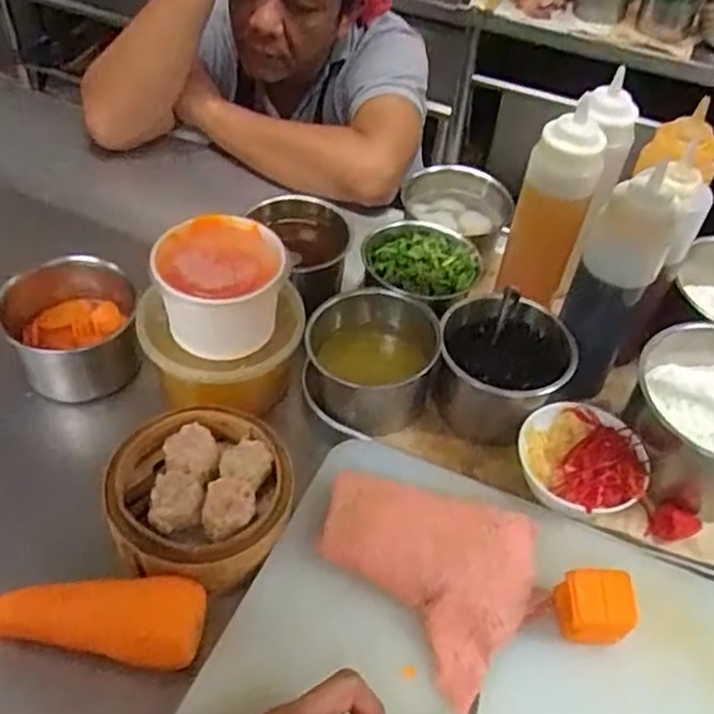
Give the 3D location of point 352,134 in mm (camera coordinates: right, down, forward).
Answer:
(-6, -285, 937)

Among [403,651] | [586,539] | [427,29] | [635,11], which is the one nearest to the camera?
[403,651]

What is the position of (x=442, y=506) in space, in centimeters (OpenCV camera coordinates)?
(7.0, 12.2, 59.4)

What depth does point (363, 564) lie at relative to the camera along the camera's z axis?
21.54 inches

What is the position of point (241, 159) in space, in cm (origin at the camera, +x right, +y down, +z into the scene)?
(-15.3, -26.0, 96.3)

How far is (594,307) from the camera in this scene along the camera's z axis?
66.9 centimetres

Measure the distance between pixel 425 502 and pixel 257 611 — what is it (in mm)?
157

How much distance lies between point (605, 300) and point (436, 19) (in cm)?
122.6

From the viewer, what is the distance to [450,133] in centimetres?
190.9

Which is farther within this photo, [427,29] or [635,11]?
[427,29]

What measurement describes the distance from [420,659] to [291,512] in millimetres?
146

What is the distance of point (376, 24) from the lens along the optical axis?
1068 mm

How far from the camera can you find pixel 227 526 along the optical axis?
1.800 feet

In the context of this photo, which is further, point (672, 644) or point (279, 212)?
point (279, 212)

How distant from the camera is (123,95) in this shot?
0.93 metres

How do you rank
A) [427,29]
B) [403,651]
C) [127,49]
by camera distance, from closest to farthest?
[403,651]
[127,49]
[427,29]

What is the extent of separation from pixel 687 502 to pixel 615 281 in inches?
8.09

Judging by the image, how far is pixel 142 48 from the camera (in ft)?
2.90

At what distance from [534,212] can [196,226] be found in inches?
12.69

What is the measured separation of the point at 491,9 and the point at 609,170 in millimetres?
1000

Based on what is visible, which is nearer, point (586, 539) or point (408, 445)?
point (586, 539)

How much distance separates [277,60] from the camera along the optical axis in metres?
1.01

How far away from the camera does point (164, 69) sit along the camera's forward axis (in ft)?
2.98
